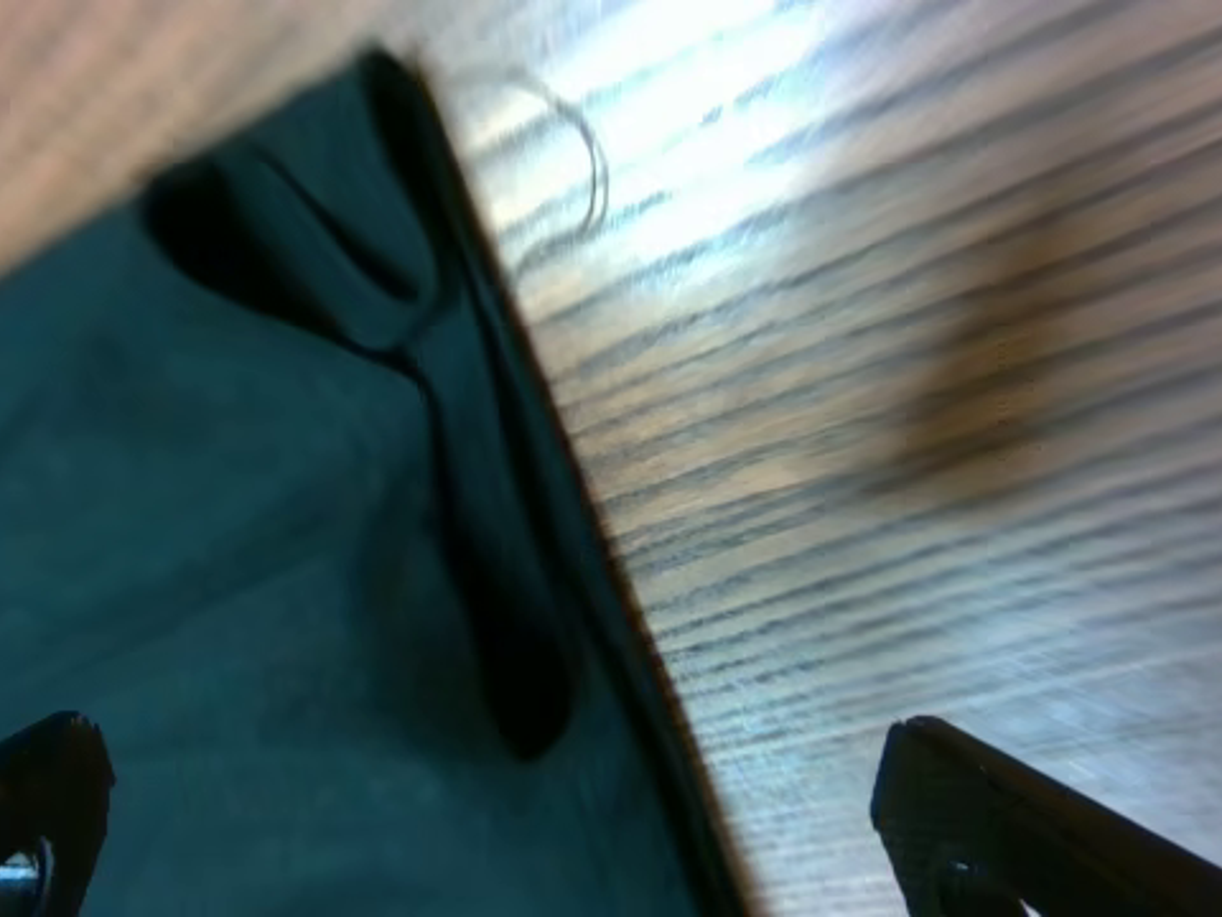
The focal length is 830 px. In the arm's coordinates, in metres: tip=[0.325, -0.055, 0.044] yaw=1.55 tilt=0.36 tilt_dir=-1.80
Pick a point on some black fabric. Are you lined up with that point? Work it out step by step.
Black fabric: pixel (179, 508)
Where the gripper would land: (599, 556)
Gap right in the image: about -0.092 m
Gap up in the image: about -0.006 m (measured parallel to the ground, though from here the point appears above the landing spot)
Image right, in the arm's axes = (cos(yaw), sin(yaw)) = (cos(1.55), sin(1.55)) = (0.021, 1.000)
Image up, in the arm's axes = (-sin(yaw), cos(yaw)) = (-1.000, 0.021)
Move = gap right * image right + gap up * image up = -0.092 * (0.021, 1.000) + (-0.006) * (-1.000, 0.021) = (0.004, -0.092) m
Target = tip + move = (0.325, -0.055) + (0.004, -0.092) = (0.329, -0.147) m
Length of the move = sqrt(0.004^2 + (-0.092)^2) = 0.092 m
Lined up (within 0.02 m)? 0.092 >= 0.02, so no
